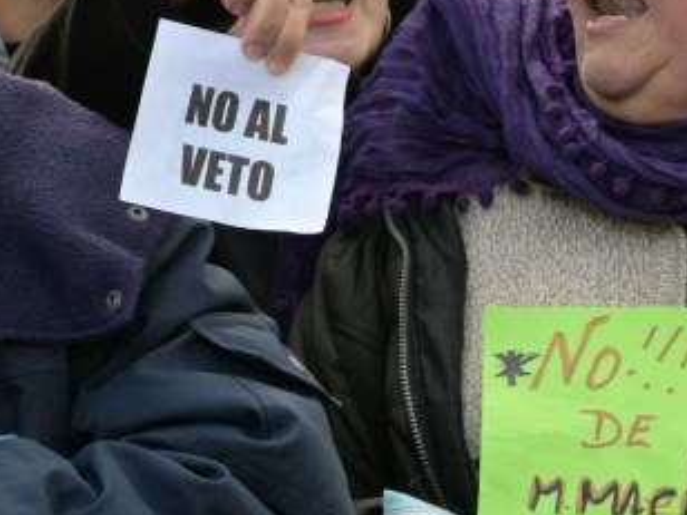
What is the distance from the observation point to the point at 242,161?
692 centimetres

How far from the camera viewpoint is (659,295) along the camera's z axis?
7933 mm

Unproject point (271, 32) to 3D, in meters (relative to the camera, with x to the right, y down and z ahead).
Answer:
(-0.09, -0.29, 6.94)

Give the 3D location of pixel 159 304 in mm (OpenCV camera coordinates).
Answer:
(-237, 60, 7021)

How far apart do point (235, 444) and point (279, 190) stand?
370 millimetres

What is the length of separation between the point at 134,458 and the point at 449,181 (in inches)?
63.7

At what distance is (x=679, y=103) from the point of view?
26.8 feet

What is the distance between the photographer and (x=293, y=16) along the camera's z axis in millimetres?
6970

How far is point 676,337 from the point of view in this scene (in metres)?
7.40

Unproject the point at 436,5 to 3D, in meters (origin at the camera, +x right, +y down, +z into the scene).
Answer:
(0.15, -0.40, 8.56)

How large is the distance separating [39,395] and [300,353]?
1220mm

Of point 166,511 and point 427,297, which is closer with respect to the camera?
point 166,511

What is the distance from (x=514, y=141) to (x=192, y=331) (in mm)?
1315

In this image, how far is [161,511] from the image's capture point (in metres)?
6.61

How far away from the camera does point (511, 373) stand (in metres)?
7.41

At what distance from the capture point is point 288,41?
6958 millimetres

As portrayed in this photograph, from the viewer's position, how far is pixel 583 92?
8.28 m

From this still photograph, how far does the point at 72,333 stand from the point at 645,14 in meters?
1.52

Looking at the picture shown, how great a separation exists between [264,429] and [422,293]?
1.26 meters

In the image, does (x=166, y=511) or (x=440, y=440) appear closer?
(x=166, y=511)
